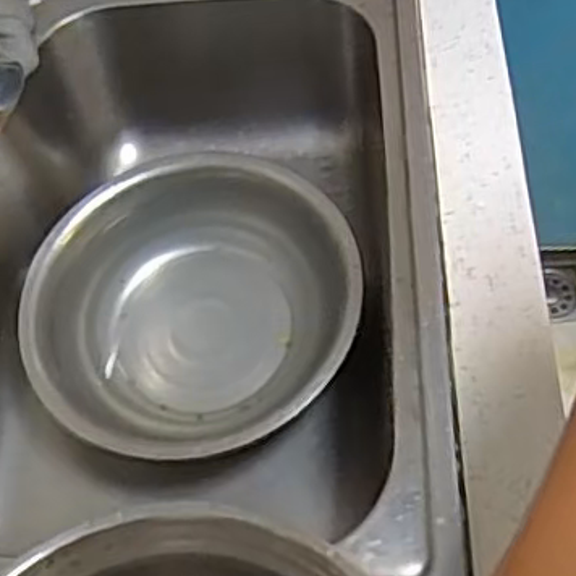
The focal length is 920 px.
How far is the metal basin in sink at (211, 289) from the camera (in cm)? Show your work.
Edges: (18, 302), (364, 302)
Physical size ≈ 29.8 cm
Apparent size = 364 - 18 = 346 px
Depth = focal length × physical size / apparent size = 920 × 29.8 / 346 = 79.2 cm
